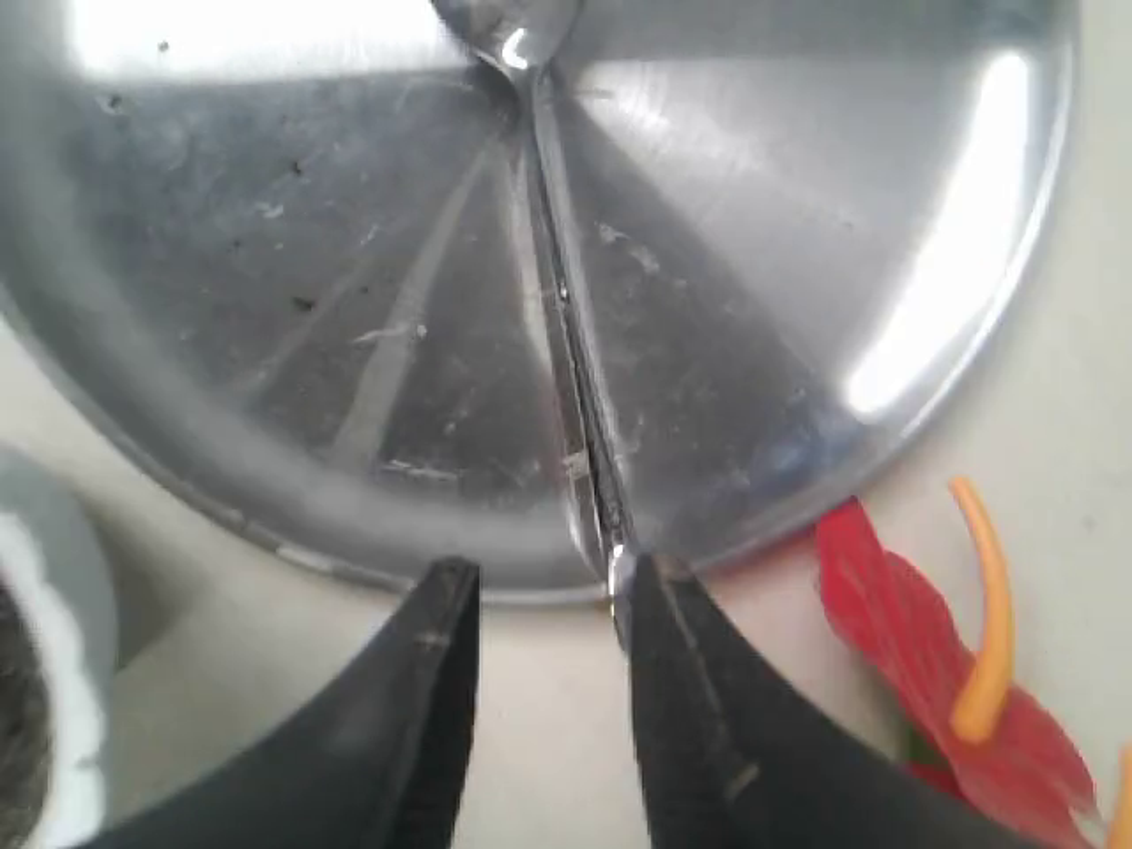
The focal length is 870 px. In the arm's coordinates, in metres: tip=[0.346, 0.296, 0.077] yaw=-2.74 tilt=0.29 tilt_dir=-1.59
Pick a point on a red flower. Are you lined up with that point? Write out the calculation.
Red flower: at (1028, 779)
Spot straight below the gripper: (509, 484)
Offset right in the picture ~ 0.107 m
Offset up in the picture ~ -0.055 m
Picture right, in the arm's axes = (cos(yaw), sin(yaw)) = (cos(-2.74), sin(-2.74)) = (-0.920, -0.391)
Picture up, in the arm's axes = (-sin(yaw), cos(yaw)) = (0.391, -0.920)
Move = offset right * picture right + offset up * picture up = 0.107 * (-0.920, -0.391) + (-0.055) * (0.391, -0.920) = (-0.120, 0.009) m
Target = tip + move = (0.346, 0.296) + (-0.120, 0.009) = (0.226, 0.305) m
Distance to move = sqrt((-0.120)**2 + 0.009**2) = 0.120 m
Lined up (within 0.02 m)? 0.120 >= 0.02, so no
